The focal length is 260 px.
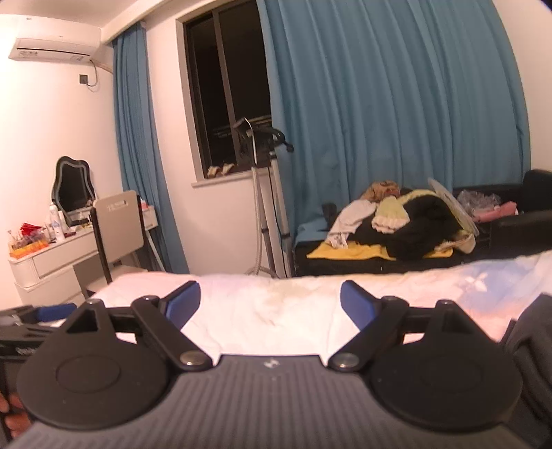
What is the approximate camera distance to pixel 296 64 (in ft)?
4.22

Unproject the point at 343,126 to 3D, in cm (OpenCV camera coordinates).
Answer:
(41.6, -55.2, 135.8)

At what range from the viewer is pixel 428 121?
1180 mm

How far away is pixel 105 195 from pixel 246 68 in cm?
144.7

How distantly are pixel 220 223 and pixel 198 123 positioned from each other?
2.580 feet

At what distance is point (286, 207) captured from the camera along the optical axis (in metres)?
1.39

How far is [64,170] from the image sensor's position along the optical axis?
134.0 cm

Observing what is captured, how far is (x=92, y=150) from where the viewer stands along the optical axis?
1.60 meters

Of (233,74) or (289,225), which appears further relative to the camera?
(233,74)

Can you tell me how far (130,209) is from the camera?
127.3 cm

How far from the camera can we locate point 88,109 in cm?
151.7

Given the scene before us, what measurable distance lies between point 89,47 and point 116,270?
172.2cm

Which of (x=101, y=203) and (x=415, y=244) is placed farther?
(x=101, y=203)

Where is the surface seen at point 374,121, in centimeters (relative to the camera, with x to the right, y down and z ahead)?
(59.4, -58.2, 129.4)

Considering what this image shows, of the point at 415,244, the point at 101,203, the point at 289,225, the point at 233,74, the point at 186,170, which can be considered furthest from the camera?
the point at 186,170

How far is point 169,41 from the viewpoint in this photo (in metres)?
1.56

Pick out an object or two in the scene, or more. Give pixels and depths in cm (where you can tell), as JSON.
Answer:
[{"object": "wall air conditioner", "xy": [55, 45]}, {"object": "white dressing table", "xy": [51, 255], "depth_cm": 100.5}, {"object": "mirror", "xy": [72, 190]}]

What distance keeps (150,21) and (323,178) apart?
2.00 meters
